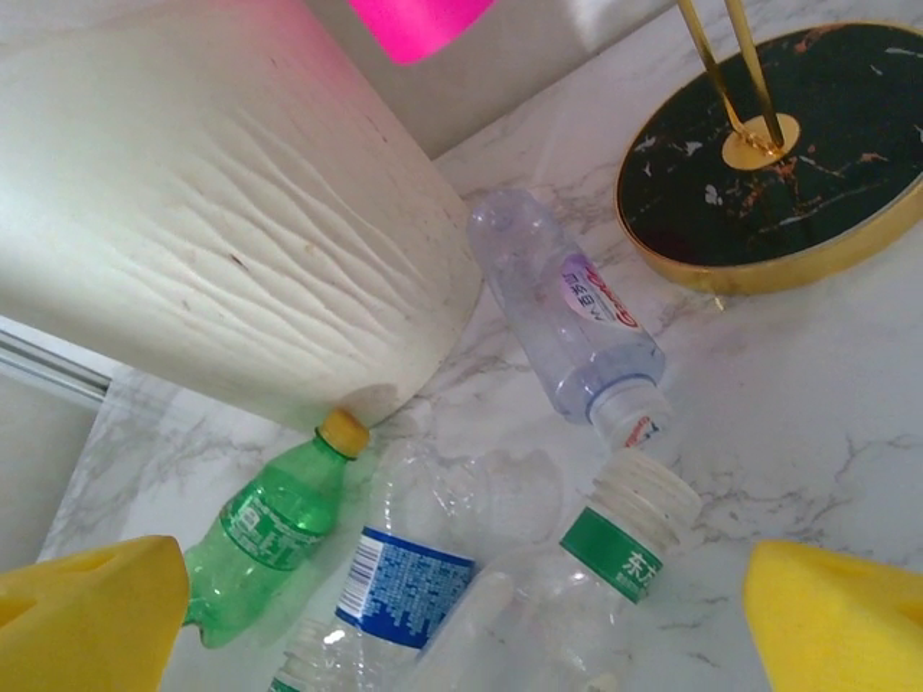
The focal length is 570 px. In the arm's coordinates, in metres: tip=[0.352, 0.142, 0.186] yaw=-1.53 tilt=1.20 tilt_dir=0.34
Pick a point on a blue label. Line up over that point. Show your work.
Blue label: pixel (401, 587)
Where the gripper would land: (751, 689)
Offset right in the picture ≈ -0.120 m
Offset up in the picture ≈ 0.042 m
Picture right, in the arm's axes = (cos(yaw), sin(yaw)) = (cos(-1.53), sin(-1.53)) = (0.041, -0.999)
Picture up, in the arm's axes = (-sin(yaw), cos(yaw)) = (0.999, 0.041)
Move = offset right × picture right + offset up × picture up = -0.120 × (0.041, -0.999) + 0.042 × (0.999, 0.041) = (0.037, 0.122) m
Target = tip + move = (0.352, 0.142) + (0.037, 0.122) = (0.389, 0.264) m
Length of the move = √(0.037² + 0.122²) = 0.127 m
Lined up to begin with (within 0.02 m)? 0.127 ≥ 0.02, so no
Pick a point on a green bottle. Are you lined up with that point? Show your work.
Green bottle: pixel (270, 526)
Where the gripper would land: (751, 689)
Offset right in the picture ≈ -0.223 m
Offset up in the picture ≈ 0.091 m
Picture right, in the arm's axes = (cos(yaw), sin(yaw)) = (cos(-1.53), sin(-1.53)) = (0.041, -0.999)
Picture up, in the arm's axes = (-sin(yaw), cos(yaw)) = (0.999, 0.041)
Move = offset right × picture right + offset up × picture up = -0.223 × (0.041, -0.999) + 0.091 × (0.999, 0.041) = (0.082, 0.227) m
Target = tip + move = (0.352, 0.142) + (0.082, 0.227) = (0.434, 0.369) m
Length of the move = √(0.082² + 0.227²) = 0.241 m
Lined up (within 0.02 m)? 0.241 ≥ 0.02, so no
